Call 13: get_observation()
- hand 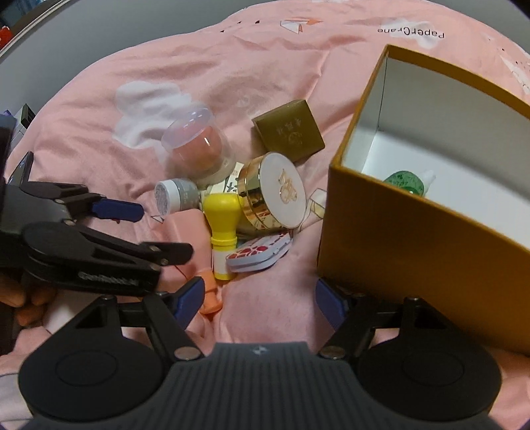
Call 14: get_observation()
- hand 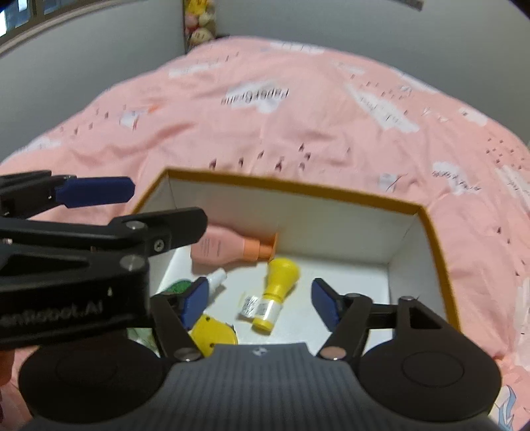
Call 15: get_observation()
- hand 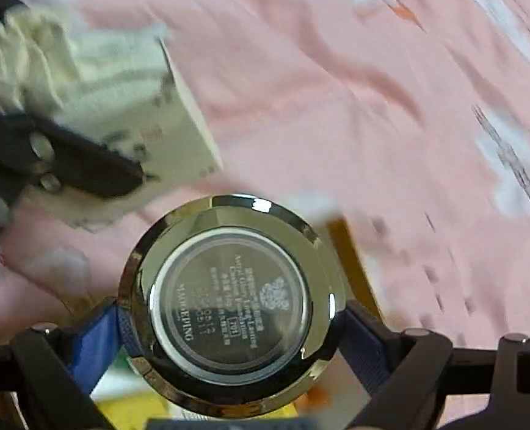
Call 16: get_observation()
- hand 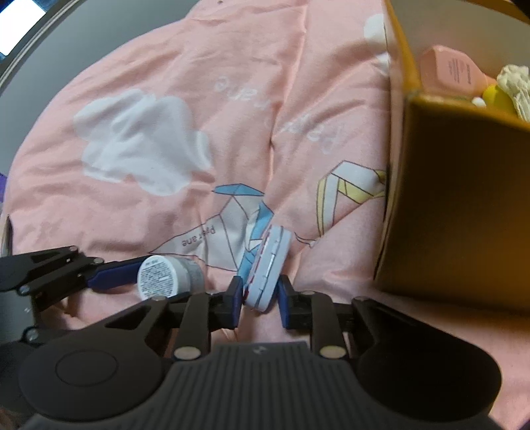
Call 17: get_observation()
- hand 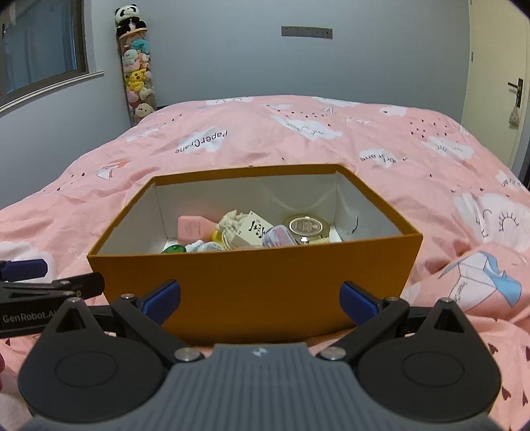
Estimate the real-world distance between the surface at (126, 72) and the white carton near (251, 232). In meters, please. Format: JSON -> {"estimate_m": 2.215}
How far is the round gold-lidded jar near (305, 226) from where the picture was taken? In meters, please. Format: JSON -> {"estimate_m": 0.375}
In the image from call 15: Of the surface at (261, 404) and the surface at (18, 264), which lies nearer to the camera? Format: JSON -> {"estimate": "surface at (261, 404)"}
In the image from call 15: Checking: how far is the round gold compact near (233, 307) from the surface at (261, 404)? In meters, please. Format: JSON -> {"estimate_m": 0.030}
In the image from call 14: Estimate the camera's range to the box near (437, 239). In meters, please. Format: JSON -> {"estimate_m": 0.201}
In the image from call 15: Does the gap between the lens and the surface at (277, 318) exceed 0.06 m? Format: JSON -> {"estimate": true}
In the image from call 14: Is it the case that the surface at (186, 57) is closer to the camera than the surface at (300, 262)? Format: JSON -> {"estimate": false}
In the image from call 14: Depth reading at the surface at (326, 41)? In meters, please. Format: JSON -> {"estimate_m": 1.499}
